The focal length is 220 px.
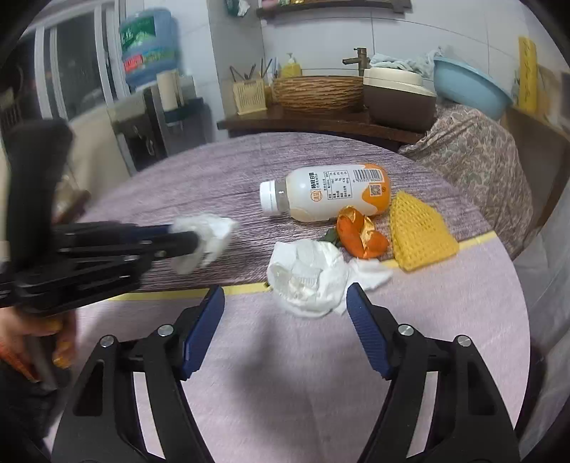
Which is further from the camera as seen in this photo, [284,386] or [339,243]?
[339,243]

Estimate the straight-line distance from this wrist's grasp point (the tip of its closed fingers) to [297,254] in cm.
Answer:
4.2

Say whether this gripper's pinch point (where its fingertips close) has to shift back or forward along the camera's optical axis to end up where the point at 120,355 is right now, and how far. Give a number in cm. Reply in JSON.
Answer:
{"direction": "back", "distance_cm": 7.1}

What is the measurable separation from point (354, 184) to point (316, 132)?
54.9 cm

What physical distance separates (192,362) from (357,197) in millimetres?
201

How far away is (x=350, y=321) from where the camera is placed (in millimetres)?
161

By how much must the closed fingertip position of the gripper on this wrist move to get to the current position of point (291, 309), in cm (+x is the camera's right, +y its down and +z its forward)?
(0.4, 2.9, 4.5)

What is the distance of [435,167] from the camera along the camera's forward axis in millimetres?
540

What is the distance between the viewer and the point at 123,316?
173 millimetres

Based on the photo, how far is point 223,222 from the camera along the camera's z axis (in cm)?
16.8

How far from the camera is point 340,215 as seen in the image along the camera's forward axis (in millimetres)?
208

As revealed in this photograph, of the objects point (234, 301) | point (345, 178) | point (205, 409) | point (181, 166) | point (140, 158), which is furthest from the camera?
point (140, 158)

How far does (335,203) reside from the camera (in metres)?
0.217

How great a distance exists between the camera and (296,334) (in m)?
0.158

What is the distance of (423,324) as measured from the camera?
146 millimetres

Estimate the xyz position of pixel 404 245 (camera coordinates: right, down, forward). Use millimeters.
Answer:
(110, 14, 182)

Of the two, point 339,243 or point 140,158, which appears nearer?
point 339,243

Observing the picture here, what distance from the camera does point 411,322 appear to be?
0.492ft

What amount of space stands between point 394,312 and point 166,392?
174 mm

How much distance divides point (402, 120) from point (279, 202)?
1.754ft

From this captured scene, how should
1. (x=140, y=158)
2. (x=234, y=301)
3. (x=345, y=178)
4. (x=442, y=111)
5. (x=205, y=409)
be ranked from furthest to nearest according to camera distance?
(x=140, y=158)
(x=442, y=111)
(x=345, y=178)
(x=234, y=301)
(x=205, y=409)

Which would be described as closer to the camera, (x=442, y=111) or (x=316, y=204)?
(x=316, y=204)

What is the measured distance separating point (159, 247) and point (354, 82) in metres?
0.761

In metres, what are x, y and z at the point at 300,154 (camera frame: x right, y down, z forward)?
(0.030, -0.145, 0.404)

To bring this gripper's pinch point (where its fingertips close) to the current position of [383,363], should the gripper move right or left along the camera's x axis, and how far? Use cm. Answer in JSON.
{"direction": "right", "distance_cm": 3.5}

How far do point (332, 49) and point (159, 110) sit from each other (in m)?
0.851

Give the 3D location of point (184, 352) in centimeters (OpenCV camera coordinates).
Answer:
(-3.7, 4.5, 6.5)
